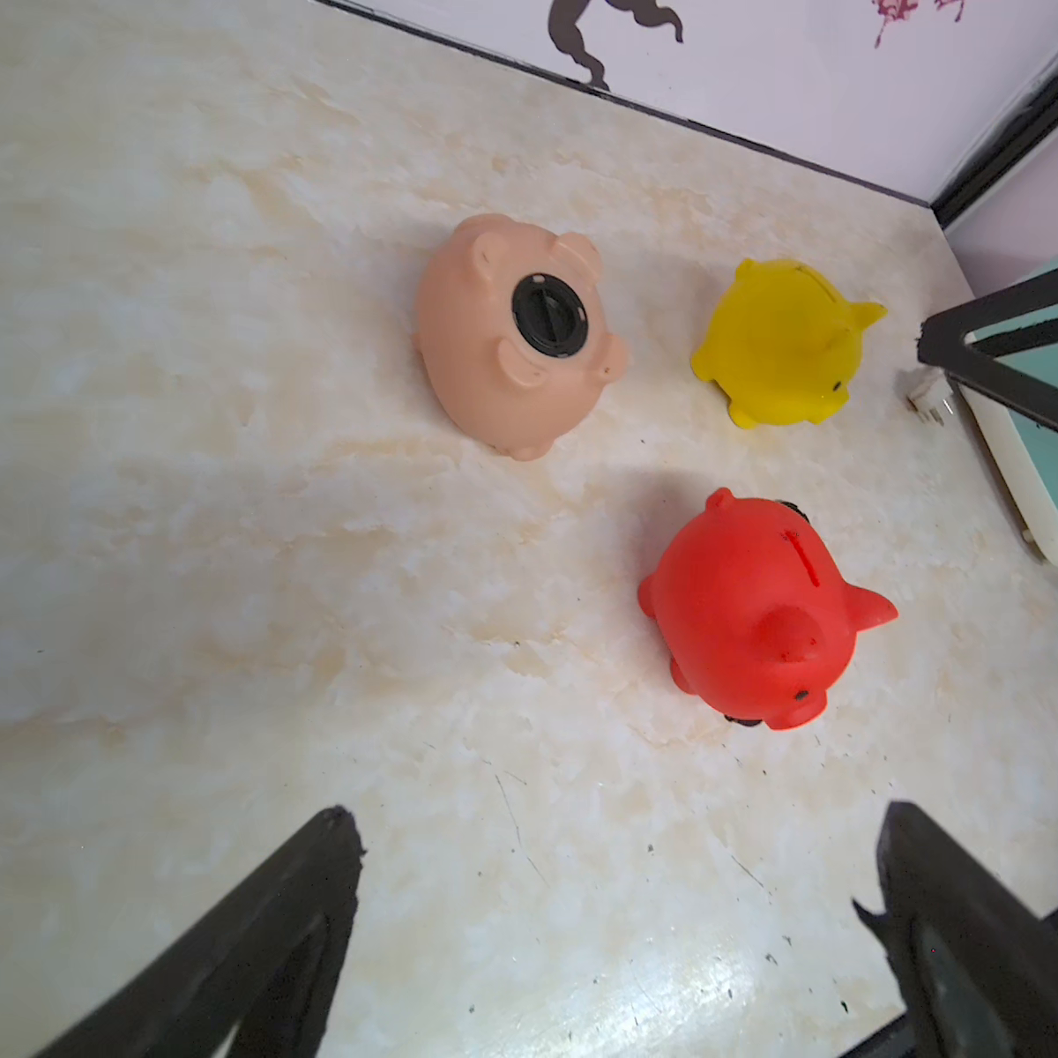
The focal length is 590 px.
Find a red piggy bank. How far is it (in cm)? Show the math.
Position in the image: (749, 600)
Edges: (694, 694), (817, 535)
Apparent size = √((817 - 694)² + (694 - 535)²) = 201 px
Real size ≈ 10.4 cm
Distance from the camera = focal length × real size / apparent size = 590 × 10.4 / 201 = 30.5 cm
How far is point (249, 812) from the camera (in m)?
0.252
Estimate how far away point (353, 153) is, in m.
0.407
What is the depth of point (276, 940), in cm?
7.5
